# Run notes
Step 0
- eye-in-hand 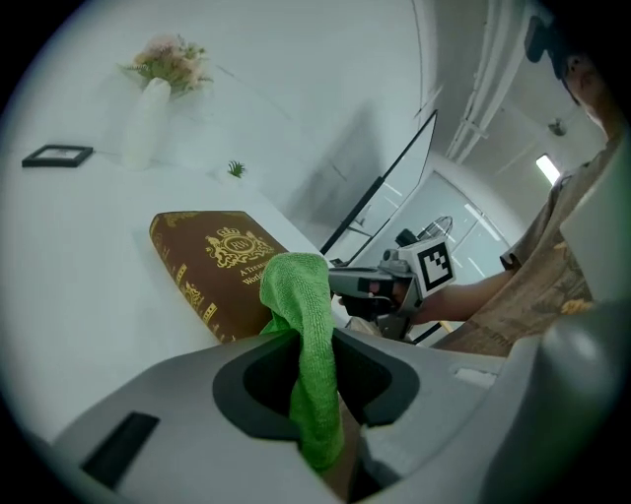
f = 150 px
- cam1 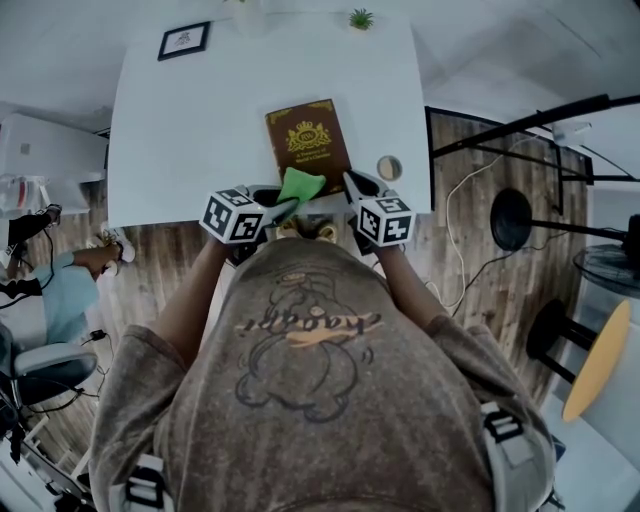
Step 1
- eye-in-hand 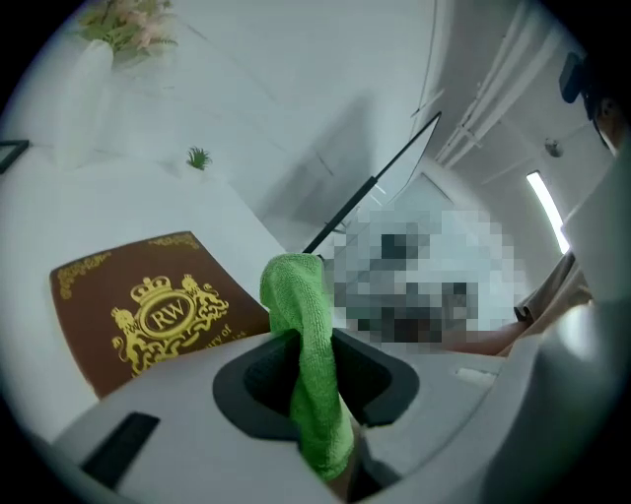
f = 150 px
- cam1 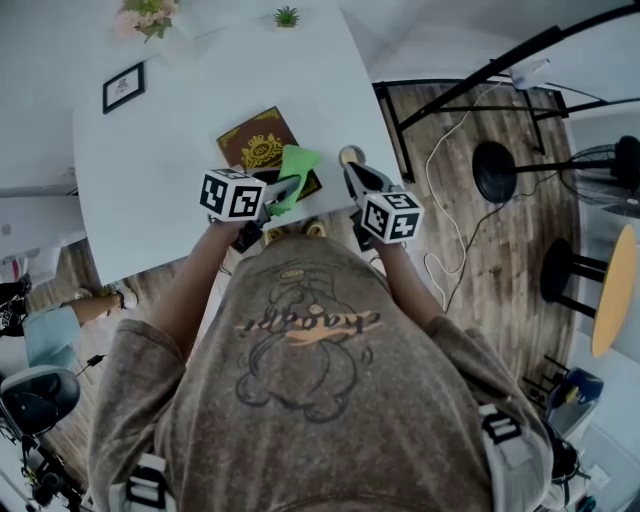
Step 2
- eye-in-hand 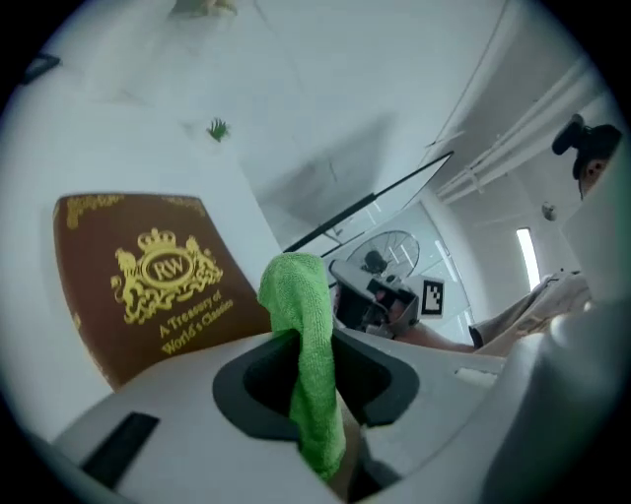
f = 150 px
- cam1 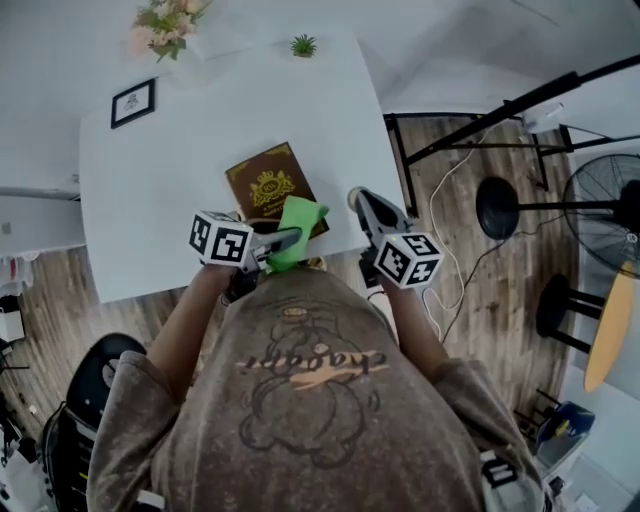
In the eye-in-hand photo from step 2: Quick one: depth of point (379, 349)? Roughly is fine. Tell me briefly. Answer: 6 cm.
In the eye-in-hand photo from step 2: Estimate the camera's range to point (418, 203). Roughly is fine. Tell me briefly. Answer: I'd estimate 220 cm.
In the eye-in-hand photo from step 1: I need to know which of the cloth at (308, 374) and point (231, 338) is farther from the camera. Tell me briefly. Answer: I think point (231, 338).
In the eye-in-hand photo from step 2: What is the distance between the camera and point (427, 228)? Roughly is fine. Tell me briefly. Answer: 218 cm, roughly.
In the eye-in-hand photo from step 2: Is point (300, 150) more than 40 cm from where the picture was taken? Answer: Yep
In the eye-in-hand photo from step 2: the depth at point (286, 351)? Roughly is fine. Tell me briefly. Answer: Roughly 8 cm from the viewpoint.
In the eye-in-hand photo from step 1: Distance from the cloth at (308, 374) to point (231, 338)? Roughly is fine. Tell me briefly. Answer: approx 7 cm
